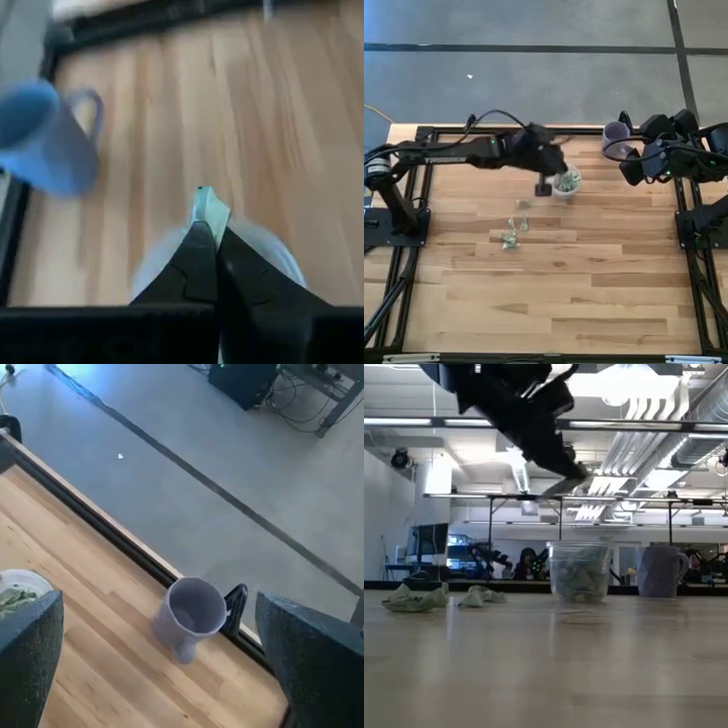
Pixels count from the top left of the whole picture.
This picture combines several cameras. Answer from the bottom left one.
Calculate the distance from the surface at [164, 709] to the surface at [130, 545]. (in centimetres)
27.1
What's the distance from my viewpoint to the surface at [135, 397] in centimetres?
233.1
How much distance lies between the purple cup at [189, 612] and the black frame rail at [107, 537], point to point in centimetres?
20.0
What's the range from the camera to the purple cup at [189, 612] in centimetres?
51.8
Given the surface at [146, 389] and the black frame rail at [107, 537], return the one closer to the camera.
black frame rail at [107, 537]
